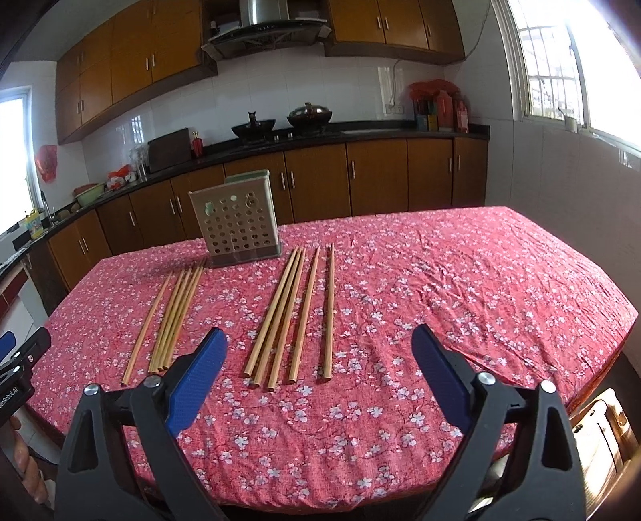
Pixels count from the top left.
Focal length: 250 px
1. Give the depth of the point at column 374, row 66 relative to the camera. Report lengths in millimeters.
1583
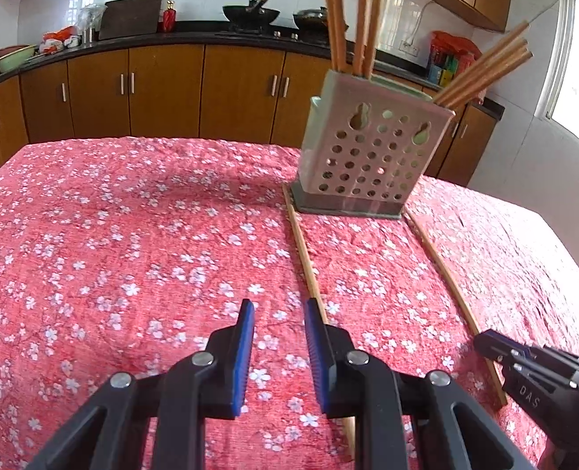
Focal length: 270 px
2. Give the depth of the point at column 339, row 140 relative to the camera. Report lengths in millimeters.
226
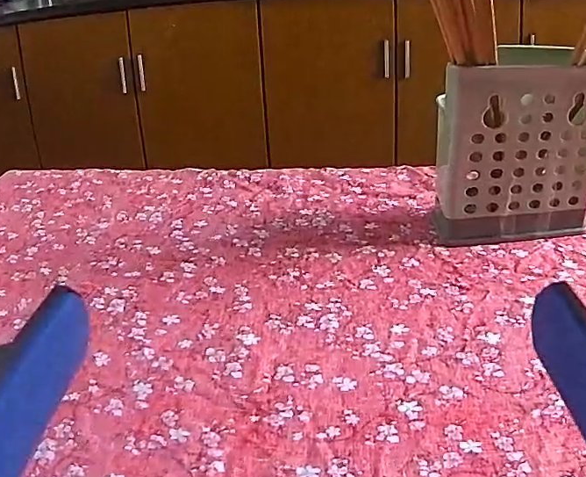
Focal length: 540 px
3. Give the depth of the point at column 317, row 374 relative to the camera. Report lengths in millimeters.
303
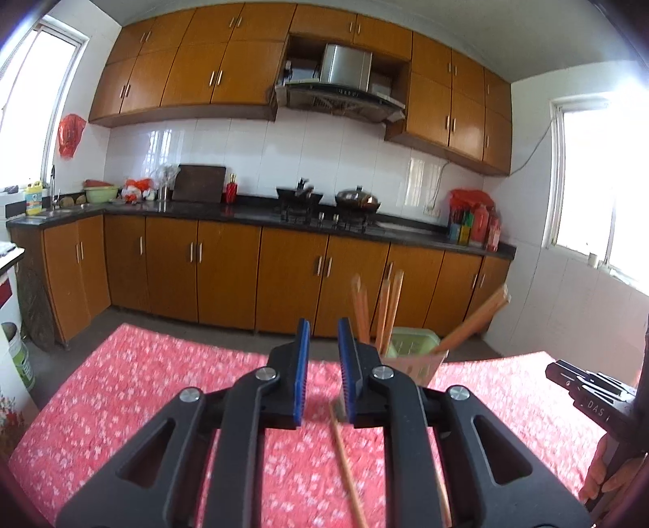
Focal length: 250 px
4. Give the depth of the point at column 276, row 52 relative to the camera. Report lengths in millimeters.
1194
